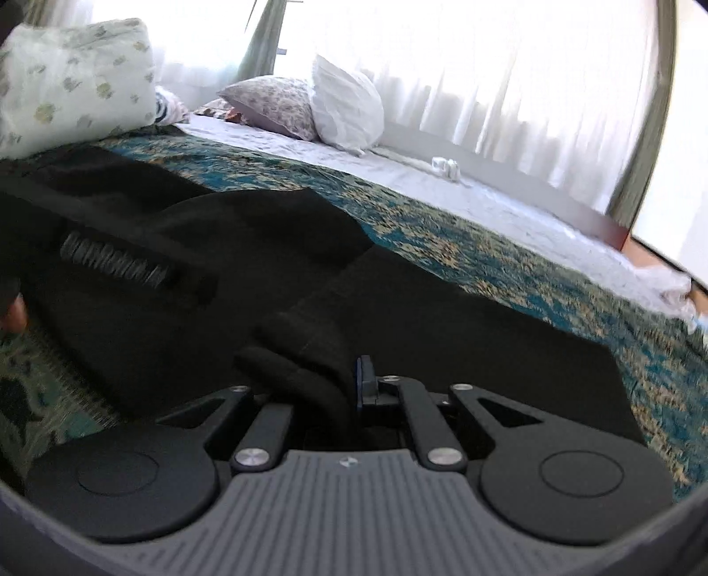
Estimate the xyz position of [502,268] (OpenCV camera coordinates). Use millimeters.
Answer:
(210, -21, 427)

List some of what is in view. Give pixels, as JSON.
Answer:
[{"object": "pants", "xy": [443, 332]}]

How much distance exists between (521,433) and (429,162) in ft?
5.586

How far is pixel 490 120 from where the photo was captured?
55.92 inches

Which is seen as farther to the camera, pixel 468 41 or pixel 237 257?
pixel 468 41

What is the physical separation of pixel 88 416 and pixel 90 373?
0.024 metres

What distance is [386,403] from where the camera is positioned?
9.1 centimetres

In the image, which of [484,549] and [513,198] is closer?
[484,549]

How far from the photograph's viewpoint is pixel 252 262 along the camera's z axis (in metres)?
0.236

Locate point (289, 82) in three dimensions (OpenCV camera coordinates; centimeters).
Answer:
(-24.5, -77.9, 109.3)

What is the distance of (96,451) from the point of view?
4.7cm

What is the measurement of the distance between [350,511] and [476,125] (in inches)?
69.27

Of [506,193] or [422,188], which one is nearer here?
[422,188]

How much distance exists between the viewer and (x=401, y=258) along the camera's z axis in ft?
0.977

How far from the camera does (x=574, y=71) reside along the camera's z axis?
1.159 m

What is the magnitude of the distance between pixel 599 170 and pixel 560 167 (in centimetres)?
24.4

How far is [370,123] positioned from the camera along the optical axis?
45.63 inches

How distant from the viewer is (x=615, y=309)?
0.447 meters
